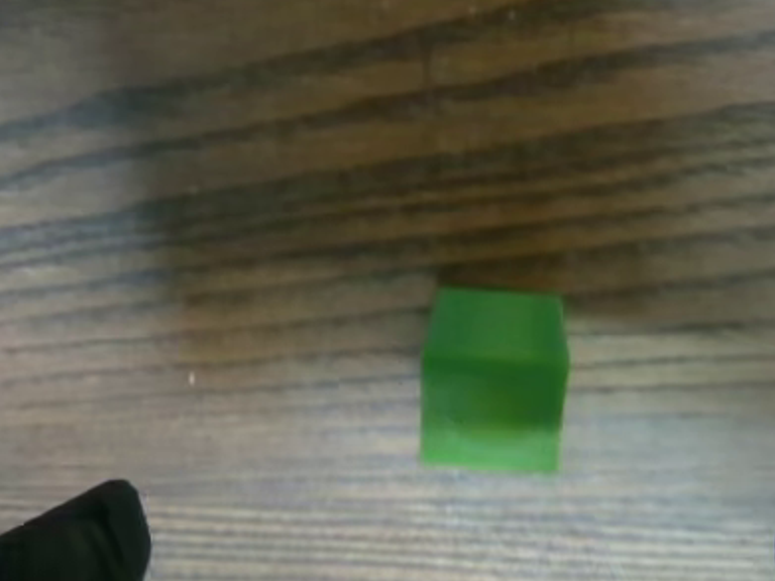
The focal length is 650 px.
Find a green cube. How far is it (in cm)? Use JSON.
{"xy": [496, 351], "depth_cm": 11.4}
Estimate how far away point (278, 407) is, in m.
0.152
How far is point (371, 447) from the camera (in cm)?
15.5
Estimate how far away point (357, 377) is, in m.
0.146
